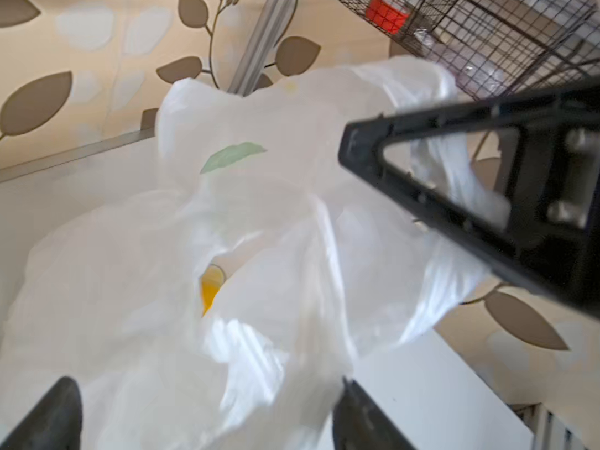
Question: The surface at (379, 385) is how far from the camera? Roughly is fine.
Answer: Its depth is about 22 inches.

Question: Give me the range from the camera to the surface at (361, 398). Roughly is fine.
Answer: Approximately 4 inches.

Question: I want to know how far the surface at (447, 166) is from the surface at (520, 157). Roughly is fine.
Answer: My estimate is 1 inch.

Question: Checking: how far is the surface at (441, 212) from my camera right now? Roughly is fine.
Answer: Its depth is about 6 inches.

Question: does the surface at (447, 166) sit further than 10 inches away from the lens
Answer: no

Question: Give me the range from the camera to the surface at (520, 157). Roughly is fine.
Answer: Approximately 6 inches.

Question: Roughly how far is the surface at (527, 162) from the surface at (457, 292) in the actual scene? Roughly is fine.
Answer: Estimated: 2 inches.

